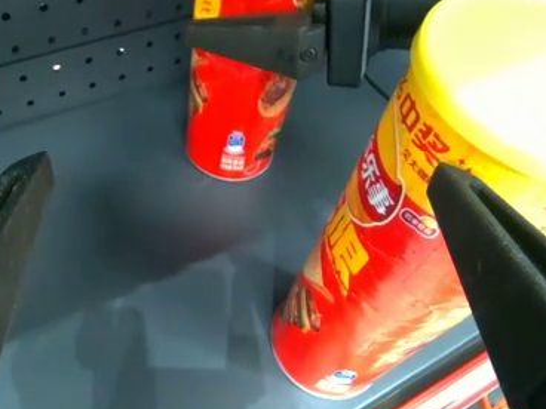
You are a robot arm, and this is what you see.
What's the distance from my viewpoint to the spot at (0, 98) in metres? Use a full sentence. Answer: From the look of it, the spot at (0, 98) is 0.316 meters from the camera.
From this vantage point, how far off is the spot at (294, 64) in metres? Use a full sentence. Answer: The camera is separated from the spot at (294, 64) by 0.225 meters.
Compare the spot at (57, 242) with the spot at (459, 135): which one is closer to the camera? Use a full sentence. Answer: Between the spot at (57, 242) and the spot at (459, 135), the one closer to the camera is the spot at (459, 135).
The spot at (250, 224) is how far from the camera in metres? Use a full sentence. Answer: Seen from the camera, the spot at (250, 224) lies at a depth of 0.338 meters.
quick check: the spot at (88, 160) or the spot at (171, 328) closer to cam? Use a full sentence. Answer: Between the spot at (88, 160) and the spot at (171, 328), the one that comes first in depth is the spot at (171, 328).
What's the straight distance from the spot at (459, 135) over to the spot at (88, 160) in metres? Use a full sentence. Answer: Measured point to point, the spot at (459, 135) and the spot at (88, 160) are 0.271 meters apart.
